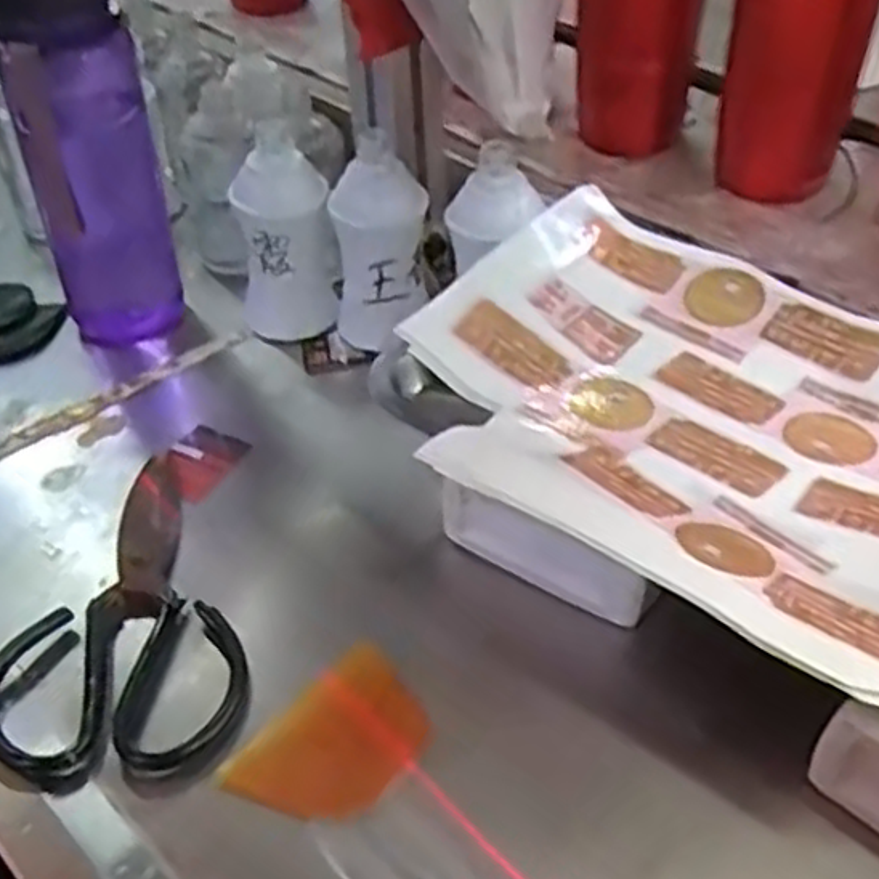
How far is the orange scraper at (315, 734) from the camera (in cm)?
39.3
